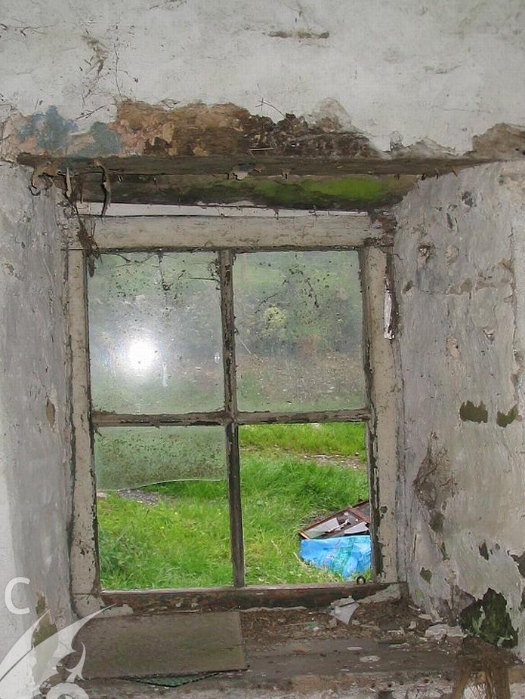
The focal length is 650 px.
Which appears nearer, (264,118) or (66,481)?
(264,118)

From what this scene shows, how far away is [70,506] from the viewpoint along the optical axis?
1564 millimetres

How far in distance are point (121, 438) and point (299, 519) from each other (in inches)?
66.3

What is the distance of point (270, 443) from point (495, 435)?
2.37 m

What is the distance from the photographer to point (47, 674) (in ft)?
4.14

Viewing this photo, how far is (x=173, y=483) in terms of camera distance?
2239 mm

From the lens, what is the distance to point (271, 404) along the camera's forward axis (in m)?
1.69

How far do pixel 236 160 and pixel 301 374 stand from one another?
2.02 feet

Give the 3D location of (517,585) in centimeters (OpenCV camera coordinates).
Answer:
(51, 47, 128)

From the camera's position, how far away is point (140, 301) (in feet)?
5.52

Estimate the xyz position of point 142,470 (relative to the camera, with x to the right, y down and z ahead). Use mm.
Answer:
(-313, 317, 1677)

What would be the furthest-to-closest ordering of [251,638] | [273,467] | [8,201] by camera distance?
[273,467], [251,638], [8,201]

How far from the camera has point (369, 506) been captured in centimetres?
172

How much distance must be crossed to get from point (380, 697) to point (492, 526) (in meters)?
0.41

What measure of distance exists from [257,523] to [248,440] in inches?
26.2

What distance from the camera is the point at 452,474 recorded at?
1452 mm

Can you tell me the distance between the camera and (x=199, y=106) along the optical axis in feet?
4.08

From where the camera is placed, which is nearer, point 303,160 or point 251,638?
point 303,160

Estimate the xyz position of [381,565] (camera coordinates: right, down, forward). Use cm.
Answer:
(31, 57, 168)

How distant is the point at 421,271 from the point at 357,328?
25 cm

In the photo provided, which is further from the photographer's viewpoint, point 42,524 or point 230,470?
point 230,470

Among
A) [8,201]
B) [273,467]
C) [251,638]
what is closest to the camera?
[8,201]

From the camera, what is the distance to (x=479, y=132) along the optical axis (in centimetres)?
128
